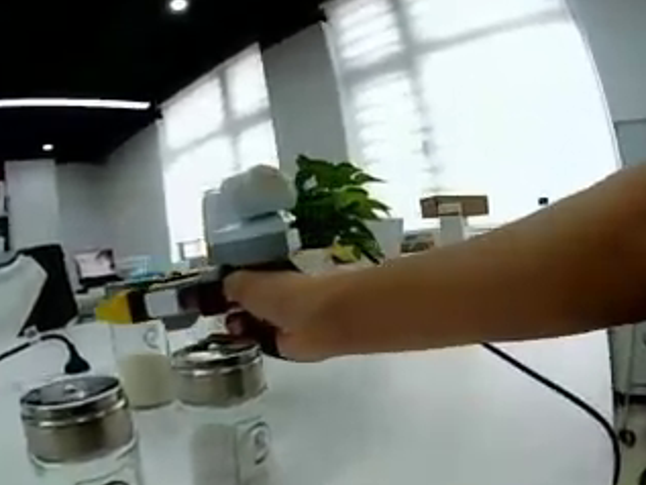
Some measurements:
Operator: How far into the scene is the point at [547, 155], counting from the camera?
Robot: I'd say 208.4 cm.
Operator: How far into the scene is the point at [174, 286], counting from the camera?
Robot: I'd say 31.5 cm.
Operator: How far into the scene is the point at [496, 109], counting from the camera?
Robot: I'd say 223.2 cm.
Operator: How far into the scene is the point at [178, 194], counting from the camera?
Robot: I'd say 409.0 cm.
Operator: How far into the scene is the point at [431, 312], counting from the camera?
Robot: I'd say 25.5 cm.
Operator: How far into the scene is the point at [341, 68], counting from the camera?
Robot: I'd say 283.4 cm.
